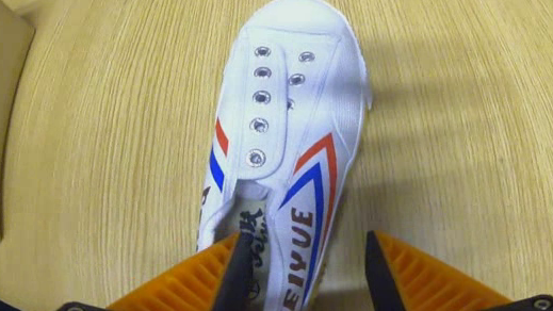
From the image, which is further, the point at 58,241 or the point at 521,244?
the point at 58,241

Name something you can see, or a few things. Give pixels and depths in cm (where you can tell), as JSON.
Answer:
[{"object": "wooden table", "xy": [517, 53], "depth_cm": 21.6}, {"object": "white canvas shoe", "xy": [293, 96]}]

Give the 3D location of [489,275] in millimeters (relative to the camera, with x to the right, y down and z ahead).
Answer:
(128, 93, 179)

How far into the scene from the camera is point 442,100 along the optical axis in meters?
0.22

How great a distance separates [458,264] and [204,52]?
251mm

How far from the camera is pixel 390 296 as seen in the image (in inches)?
4.10

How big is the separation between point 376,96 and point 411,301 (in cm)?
16.6

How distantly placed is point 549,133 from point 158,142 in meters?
0.28

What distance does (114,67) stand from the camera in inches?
10.69

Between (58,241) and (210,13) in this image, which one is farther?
(210,13)

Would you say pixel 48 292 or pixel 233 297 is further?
pixel 48 292

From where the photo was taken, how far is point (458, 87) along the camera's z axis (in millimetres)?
217

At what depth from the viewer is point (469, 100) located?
0.21 m

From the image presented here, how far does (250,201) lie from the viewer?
164mm

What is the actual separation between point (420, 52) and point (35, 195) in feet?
1.11

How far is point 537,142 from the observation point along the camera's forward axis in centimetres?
19.6

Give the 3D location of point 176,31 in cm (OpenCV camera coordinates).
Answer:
(-8.8, -11.7, 27.2)

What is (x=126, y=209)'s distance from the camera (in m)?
0.23
